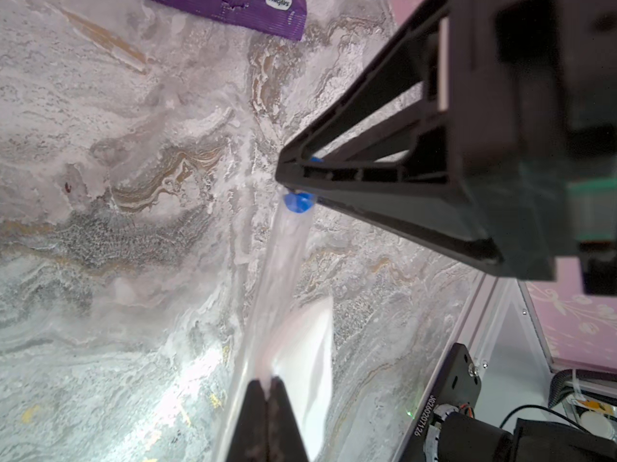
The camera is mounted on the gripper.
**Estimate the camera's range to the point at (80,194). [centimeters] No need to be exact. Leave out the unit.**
16

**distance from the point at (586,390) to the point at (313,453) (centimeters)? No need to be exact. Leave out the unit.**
69

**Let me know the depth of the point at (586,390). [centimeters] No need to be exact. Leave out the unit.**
61

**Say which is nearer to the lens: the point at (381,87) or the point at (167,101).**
point at (381,87)

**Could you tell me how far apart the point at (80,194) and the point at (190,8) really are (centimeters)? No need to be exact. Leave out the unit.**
14

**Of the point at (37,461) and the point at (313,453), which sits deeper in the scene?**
point at (37,461)

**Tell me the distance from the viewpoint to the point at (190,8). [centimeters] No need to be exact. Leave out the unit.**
21

